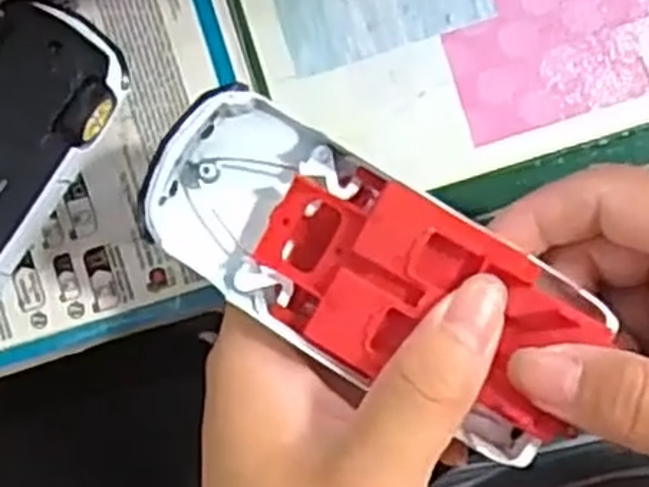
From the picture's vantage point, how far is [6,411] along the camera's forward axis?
0.436m

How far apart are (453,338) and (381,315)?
0.022 m

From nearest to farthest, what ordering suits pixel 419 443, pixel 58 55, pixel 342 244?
pixel 419 443 < pixel 342 244 < pixel 58 55

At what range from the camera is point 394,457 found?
227 mm

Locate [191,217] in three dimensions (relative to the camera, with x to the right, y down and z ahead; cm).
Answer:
(-3.8, -0.7, 26.3)

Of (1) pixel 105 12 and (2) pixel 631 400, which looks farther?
(1) pixel 105 12

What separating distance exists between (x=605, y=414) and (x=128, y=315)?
163 mm

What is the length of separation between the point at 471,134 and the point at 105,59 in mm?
124

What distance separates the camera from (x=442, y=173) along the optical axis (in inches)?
12.37

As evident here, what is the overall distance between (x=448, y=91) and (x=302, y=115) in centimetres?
5.0

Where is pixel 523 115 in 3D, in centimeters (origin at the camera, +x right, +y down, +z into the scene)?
(6.6, -4.3, 31.3)

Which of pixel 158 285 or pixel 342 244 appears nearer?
pixel 342 244

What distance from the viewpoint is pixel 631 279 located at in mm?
269

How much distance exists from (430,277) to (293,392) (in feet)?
0.164

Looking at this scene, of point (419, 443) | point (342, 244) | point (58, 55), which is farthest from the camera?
point (58, 55)

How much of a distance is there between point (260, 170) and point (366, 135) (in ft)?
0.193

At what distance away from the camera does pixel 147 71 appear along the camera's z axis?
31.5cm

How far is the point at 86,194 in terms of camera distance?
1.043ft

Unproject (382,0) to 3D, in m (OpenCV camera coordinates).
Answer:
(0.019, -0.082, 0.313)

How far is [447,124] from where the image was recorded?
12.37 inches

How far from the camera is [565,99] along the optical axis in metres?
0.312

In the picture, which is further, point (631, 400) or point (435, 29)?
point (435, 29)

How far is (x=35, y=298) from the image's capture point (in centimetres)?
31.9
